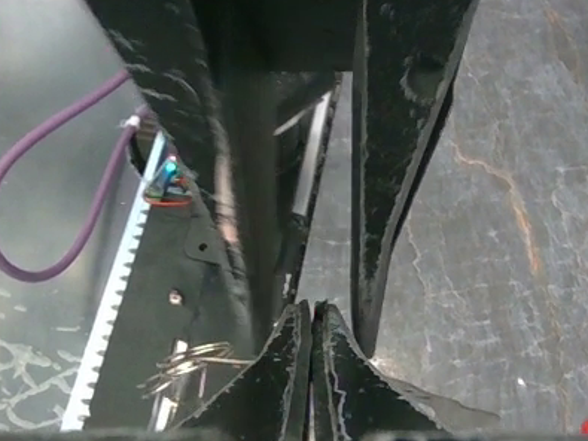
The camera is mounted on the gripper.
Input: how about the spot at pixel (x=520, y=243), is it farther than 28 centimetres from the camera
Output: yes
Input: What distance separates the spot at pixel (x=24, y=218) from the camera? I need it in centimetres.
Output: about 48.6 centimetres
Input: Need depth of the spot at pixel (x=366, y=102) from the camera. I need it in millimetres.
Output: about 123 millimetres
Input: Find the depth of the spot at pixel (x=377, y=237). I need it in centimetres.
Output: about 14.0 centimetres
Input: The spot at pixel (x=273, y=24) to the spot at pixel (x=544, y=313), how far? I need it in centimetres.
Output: about 35.7 centimetres
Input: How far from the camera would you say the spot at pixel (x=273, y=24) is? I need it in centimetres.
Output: about 15.0 centimetres
